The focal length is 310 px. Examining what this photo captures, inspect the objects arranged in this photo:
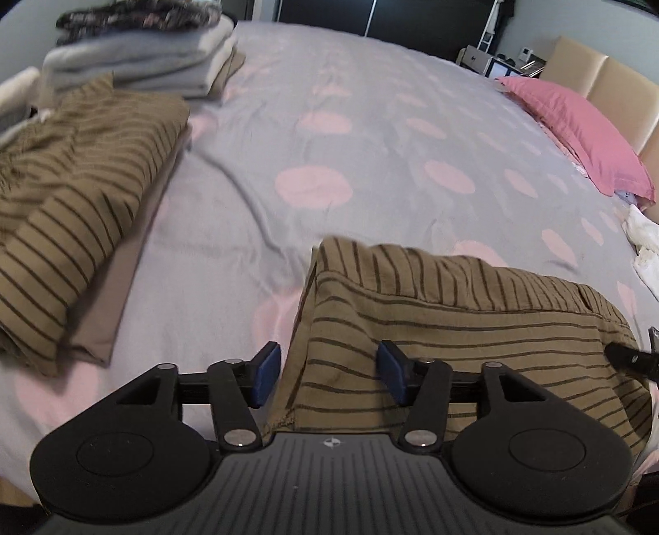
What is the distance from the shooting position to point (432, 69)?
0.86 meters

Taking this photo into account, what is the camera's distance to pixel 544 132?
760 millimetres

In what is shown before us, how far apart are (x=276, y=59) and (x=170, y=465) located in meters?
0.76

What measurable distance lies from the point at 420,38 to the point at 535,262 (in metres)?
2.07

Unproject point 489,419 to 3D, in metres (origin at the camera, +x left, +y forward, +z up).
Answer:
(-0.037, 0.062, -0.034)

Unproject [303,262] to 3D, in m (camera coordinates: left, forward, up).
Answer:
(0.024, 0.231, 0.012)

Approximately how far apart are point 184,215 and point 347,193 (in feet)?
0.51

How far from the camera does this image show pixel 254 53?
23.43 inches

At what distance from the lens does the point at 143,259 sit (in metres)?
0.21

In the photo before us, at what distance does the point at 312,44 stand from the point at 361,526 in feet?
3.42

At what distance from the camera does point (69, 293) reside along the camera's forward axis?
5.32 inches

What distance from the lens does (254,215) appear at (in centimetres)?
25.4

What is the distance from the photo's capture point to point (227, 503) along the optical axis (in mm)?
41

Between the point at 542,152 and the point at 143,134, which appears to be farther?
the point at 542,152

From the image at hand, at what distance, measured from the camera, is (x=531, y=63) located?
1202 millimetres

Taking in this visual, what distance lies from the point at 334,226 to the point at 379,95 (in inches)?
15.91

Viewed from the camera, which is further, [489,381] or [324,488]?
[489,381]

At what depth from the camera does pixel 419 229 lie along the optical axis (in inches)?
11.32

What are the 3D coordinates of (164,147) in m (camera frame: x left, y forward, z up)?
(0.153, 0.229, 0.117)

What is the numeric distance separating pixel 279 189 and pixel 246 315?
137 millimetres

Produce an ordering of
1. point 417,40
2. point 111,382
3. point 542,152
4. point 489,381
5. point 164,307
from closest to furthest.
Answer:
point 489,381 → point 111,382 → point 164,307 → point 542,152 → point 417,40

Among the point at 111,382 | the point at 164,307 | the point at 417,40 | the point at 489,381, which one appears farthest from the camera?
the point at 417,40

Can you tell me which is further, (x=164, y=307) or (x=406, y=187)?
(x=406, y=187)
